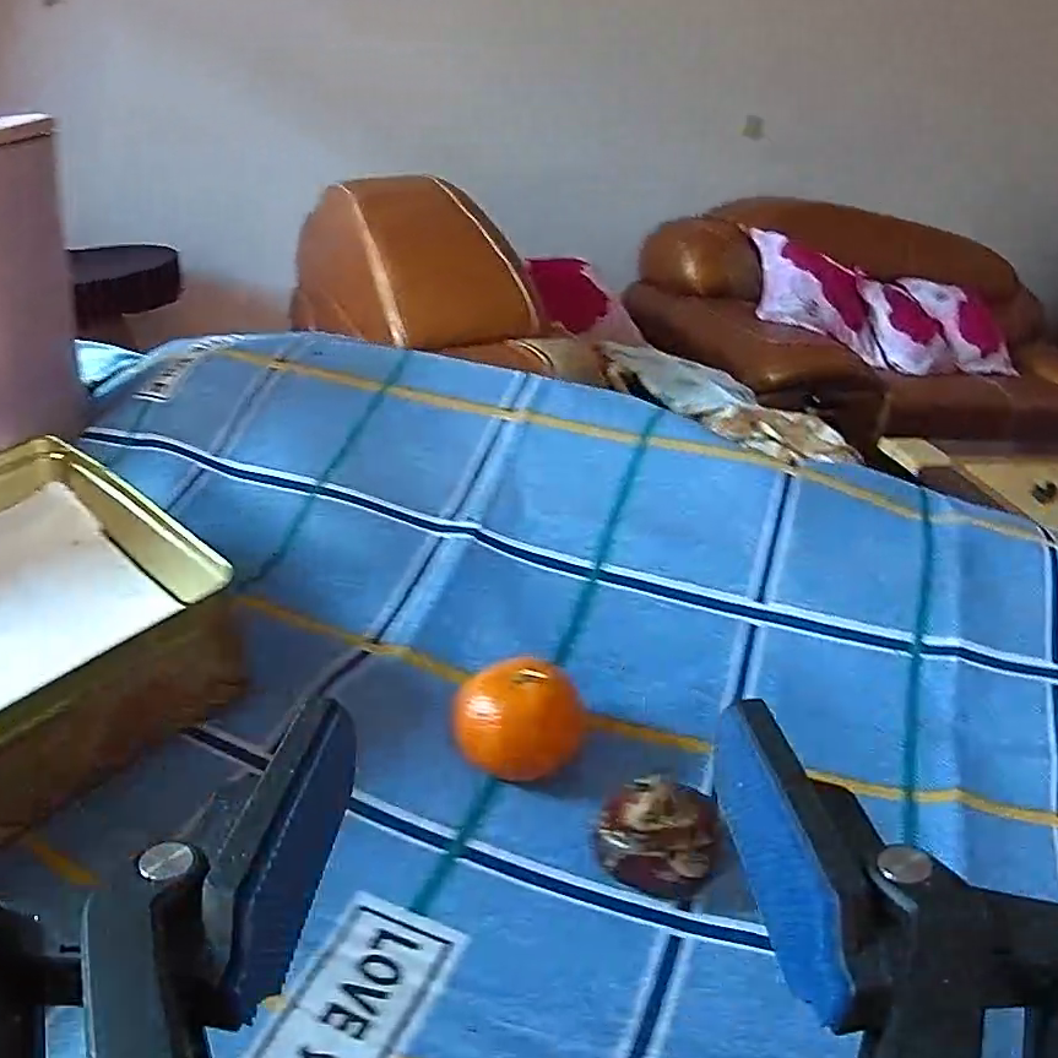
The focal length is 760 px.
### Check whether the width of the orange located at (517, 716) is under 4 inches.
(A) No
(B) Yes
B

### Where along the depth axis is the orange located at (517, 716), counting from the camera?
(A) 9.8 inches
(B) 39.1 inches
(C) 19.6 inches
A

